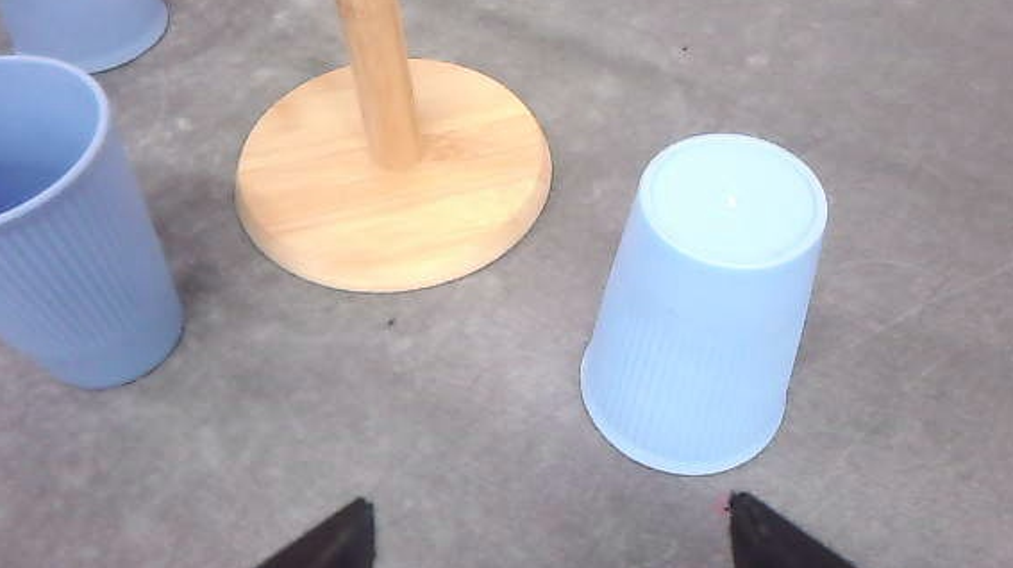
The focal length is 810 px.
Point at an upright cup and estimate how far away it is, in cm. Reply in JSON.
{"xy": [45, 225], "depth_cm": 24.8}
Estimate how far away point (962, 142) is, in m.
0.419
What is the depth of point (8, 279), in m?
0.256
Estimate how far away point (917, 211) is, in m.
0.391
